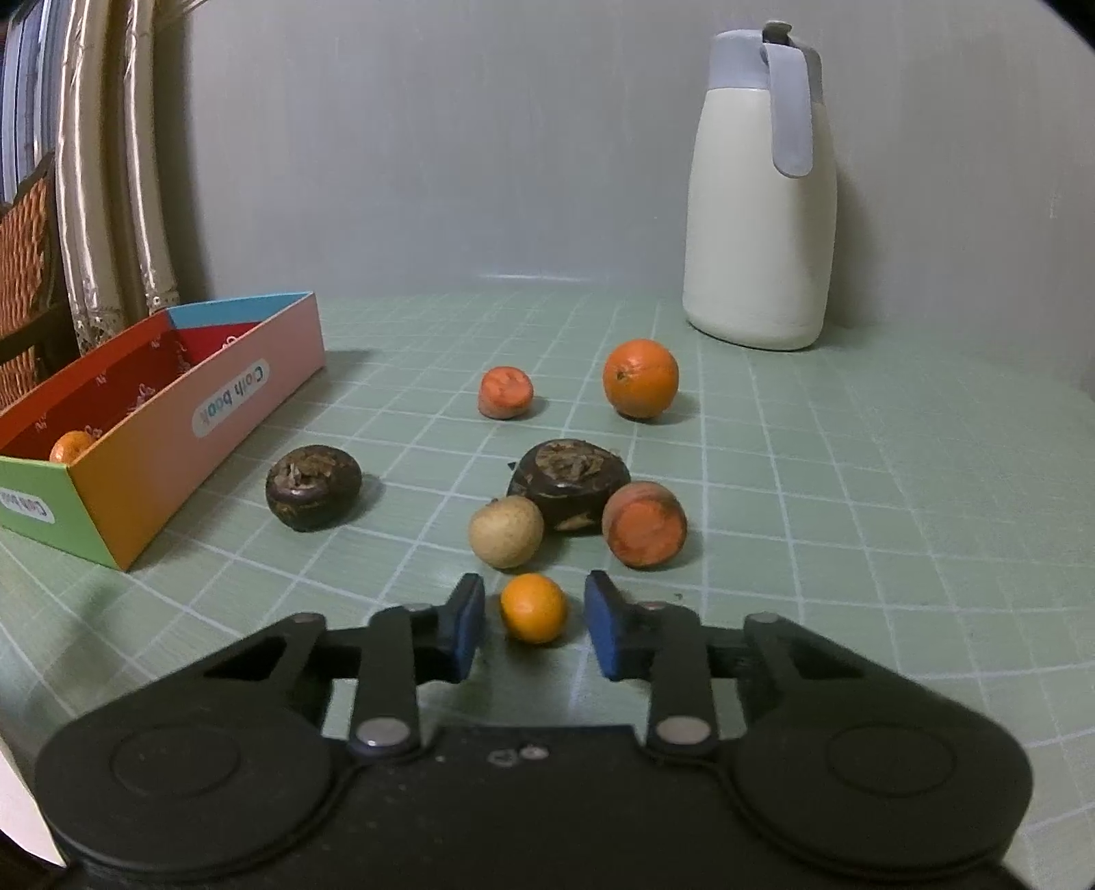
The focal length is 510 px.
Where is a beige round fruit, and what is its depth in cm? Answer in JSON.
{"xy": [507, 531], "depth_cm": 17.3}
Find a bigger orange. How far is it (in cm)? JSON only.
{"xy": [640, 377], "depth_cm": 25.6}
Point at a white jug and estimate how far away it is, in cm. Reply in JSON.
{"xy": [760, 199], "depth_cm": 31.0}
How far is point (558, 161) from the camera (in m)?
0.46
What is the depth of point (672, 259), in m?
0.48
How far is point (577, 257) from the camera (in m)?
0.51
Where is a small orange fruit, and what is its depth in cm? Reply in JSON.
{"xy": [532, 606], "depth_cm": 14.9}
